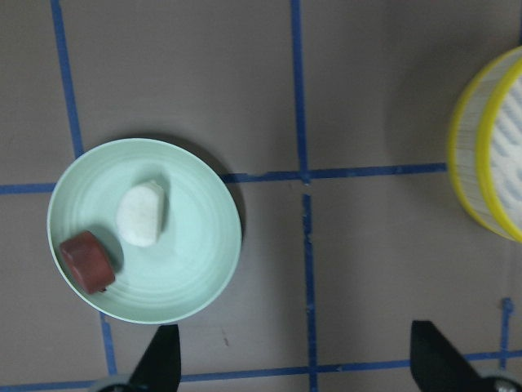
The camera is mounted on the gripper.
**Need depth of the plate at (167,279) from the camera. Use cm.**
43.4 cm

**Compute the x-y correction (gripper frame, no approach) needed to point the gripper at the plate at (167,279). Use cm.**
12.4 cm left, 6.7 cm down

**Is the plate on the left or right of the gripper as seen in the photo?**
Left

